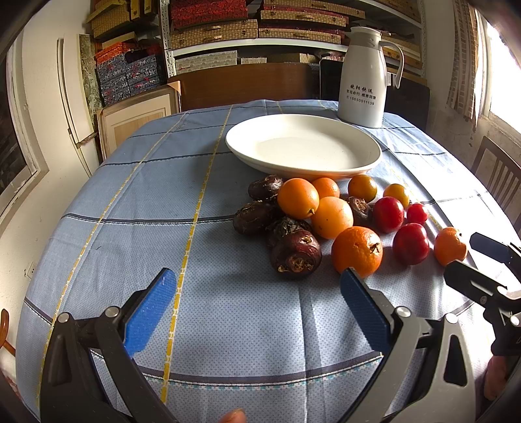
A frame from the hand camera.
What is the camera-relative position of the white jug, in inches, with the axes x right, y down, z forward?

(10.9, -13.6, 14.9)

